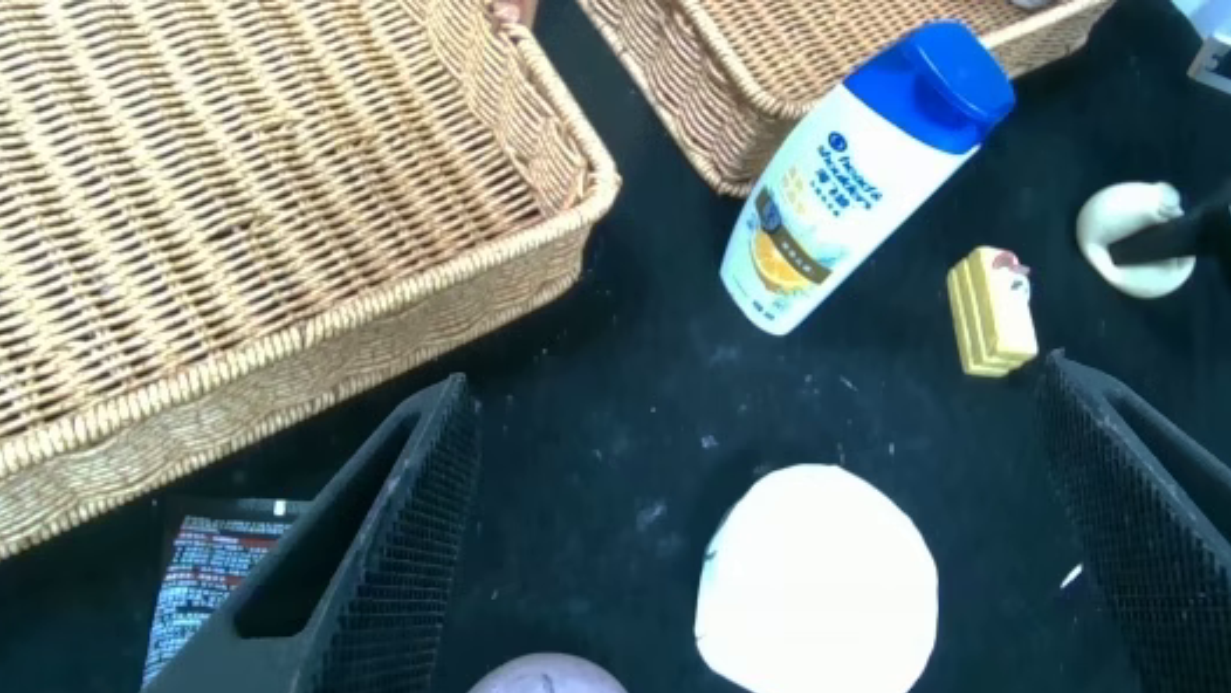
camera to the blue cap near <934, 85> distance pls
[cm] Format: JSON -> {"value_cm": 25.6}
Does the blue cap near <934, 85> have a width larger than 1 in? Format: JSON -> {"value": true}
